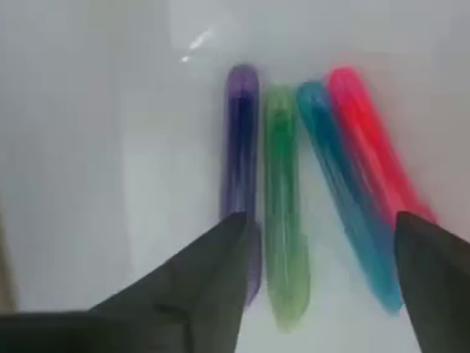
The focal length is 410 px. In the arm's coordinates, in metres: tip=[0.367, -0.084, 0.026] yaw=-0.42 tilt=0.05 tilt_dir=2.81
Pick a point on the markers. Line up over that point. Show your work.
Markers: at (282, 194)
Going straight down, the gripper lands at: (321, 187)
Gap right in the picture: about -0.014 m
Gap up in the picture: about -0.002 m
Picture right, in the arm's axes = (cos(yaw), sin(yaw)) = (cos(-0.42), sin(-0.42)) = (0.913, -0.408)
Picture up, in the arm's axes = (-sin(yaw), cos(yaw)) = (0.408, 0.913)
Move = gap right * picture right + gap up * picture up = -0.014 * (0.913, -0.408) + (-0.002) * (0.408, 0.913) = (-0.014, 0.004) m
Target = tip + move = (0.367, -0.084) + (-0.014, 0.004) = (0.353, -0.080) m
Distance to move = sqrt((-0.014)^2 + 0.004^2) = 0.015 m
Already lined up (within 0.02 m)? 0.015 < 0.02, so yes
